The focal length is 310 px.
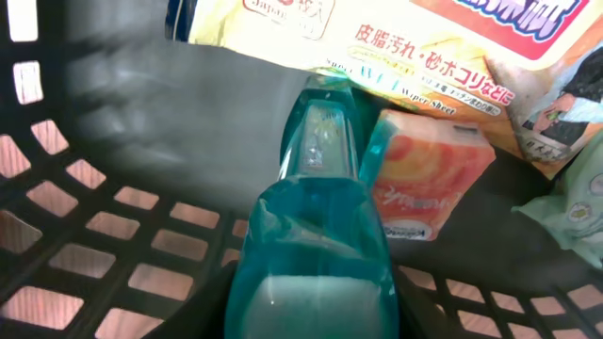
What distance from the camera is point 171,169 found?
187 mm

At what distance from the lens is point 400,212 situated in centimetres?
15.7

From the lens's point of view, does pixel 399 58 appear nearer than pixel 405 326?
No

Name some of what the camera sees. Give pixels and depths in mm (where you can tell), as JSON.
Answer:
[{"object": "yellow wipes pack", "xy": [424, 39], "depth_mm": 129}, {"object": "teal translucent bottle", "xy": [316, 245]}, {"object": "orange packet", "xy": [435, 184], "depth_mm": 146}]

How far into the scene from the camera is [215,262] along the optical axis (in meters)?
0.158

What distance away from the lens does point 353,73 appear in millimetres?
140

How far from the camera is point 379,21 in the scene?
0.126 m

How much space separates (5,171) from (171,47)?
0.309ft

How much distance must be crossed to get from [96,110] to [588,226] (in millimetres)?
280

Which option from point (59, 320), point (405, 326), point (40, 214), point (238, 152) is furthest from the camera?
point (238, 152)

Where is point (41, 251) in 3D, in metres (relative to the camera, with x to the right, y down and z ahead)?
(-0.111, 0.035, 0.129)

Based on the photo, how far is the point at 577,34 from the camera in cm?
12.5

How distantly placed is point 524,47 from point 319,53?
86 millimetres

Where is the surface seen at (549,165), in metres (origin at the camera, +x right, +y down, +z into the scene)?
(0.133, -0.002, 0.163)

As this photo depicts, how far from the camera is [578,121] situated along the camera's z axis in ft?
0.476

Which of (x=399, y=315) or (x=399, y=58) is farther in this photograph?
(x=399, y=58)

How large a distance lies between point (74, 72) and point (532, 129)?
0.772ft

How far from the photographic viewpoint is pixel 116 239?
0.147 metres
